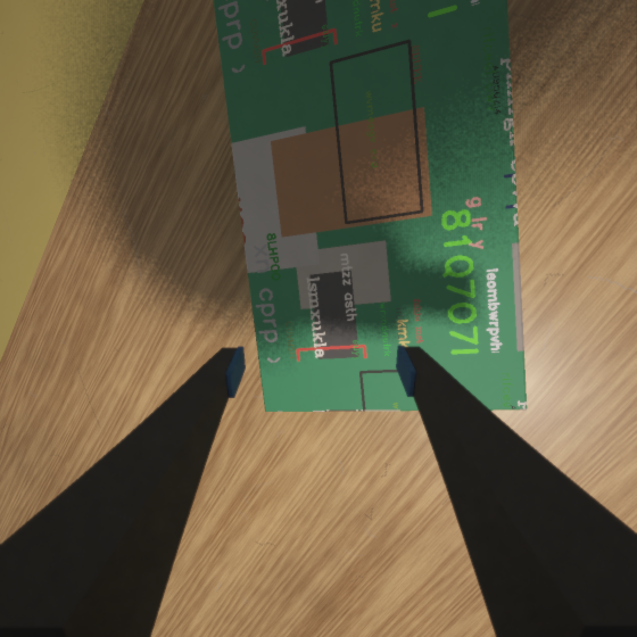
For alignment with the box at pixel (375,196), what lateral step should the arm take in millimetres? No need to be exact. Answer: 20 mm right.
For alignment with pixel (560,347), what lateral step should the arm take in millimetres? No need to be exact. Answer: 100 mm right.
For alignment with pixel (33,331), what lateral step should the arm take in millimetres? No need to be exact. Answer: 178 mm left.
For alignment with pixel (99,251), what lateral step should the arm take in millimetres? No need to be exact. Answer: 125 mm left.
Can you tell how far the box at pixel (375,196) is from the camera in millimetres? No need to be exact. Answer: 133 mm.
